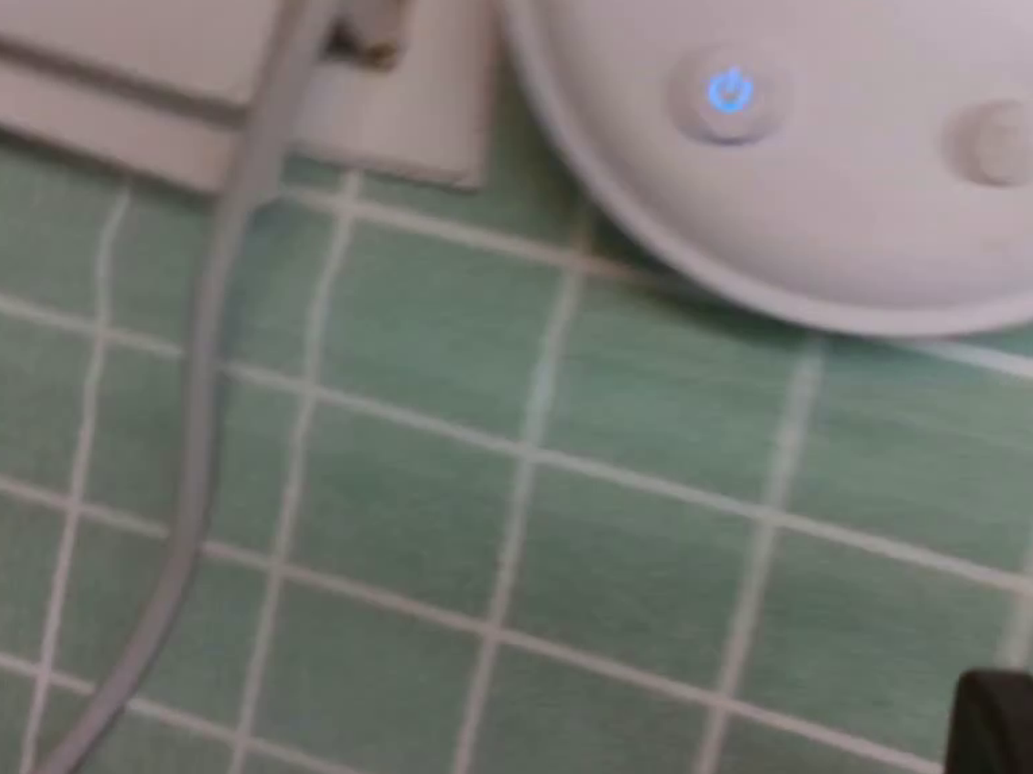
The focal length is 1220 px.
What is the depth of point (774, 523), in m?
0.229
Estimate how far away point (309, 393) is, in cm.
24.5
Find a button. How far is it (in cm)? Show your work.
Location: (728, 81)
Edge pixels: (669, 95), (786, 95)
Span in pixels = 786 - 669 = 117 px
Actual span ≈ 1.9 cm
Depth = focal length * actual span / span in pixels = 1220 * 1.9 / 117 = 19.8 cm
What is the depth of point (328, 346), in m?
0.243
